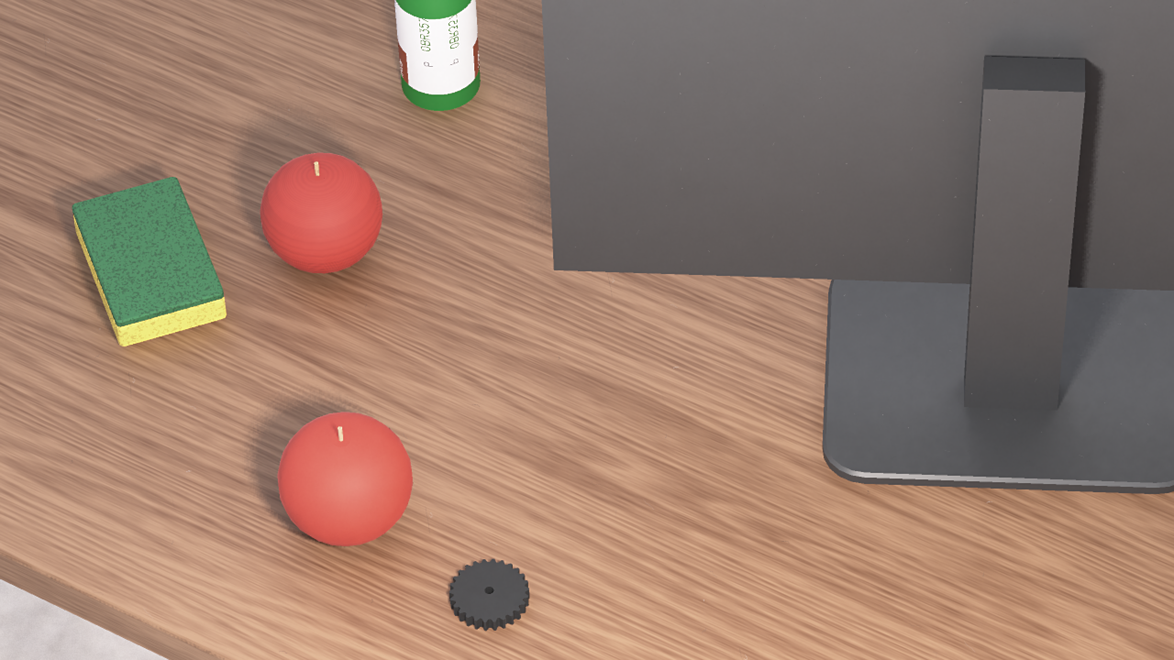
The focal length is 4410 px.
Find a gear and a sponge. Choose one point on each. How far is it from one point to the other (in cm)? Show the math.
Gear: at (489, 594), depth ≈ 252.3 cm
Sponge: at (149, 261), depth ≈ 267.5 cm
Offset across the image ≈ 28.5 cm
Depth offset = 267.5 − 252.3 = 15.2 cm
Distance = √(offset across the image² + depth offset²) = √(28.5² + 15.2²) = 32.3 cm
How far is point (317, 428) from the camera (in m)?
2.53
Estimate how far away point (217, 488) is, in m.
2.59
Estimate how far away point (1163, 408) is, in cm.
259.9
